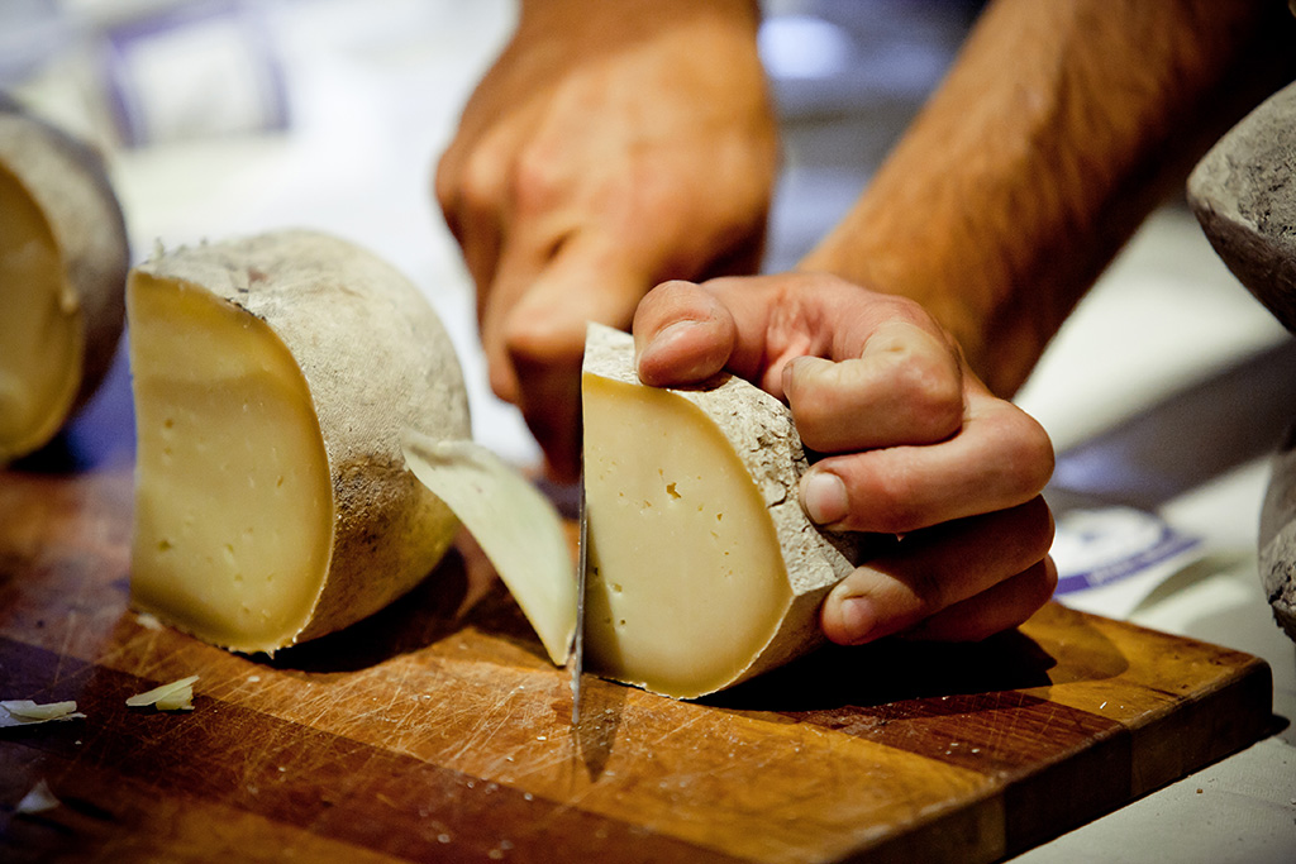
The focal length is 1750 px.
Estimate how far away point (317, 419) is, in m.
0.474
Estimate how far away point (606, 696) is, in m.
0.476
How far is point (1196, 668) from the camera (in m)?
0.477
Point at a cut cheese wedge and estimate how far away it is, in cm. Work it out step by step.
Position in the image: (282, 437)
Opposite edges: (271, 650), (294, 230)
Apparent span = √((294 - 271)² + (650 - 230)²) = 421 px
Physical span ≈ 12.0 cm
Distance = focal length × physical span / apparent span = 1750 × 12.0 / 421 = 49.9 cm
